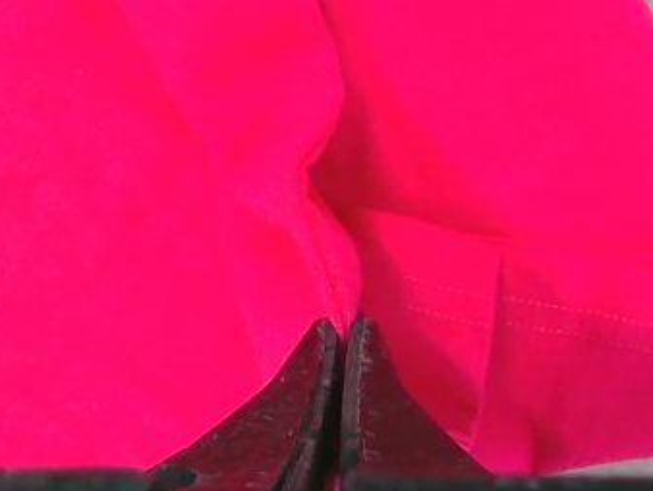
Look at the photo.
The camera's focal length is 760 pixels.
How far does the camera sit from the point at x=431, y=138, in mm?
around 195 mm
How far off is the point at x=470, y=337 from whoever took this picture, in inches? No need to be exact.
around 8 in
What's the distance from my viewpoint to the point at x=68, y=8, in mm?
around 203 mm
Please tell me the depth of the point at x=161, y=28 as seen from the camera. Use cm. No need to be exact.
around 19 cm
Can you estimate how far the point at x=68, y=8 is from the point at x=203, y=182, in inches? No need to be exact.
around 2 in
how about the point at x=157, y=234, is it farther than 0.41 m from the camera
no
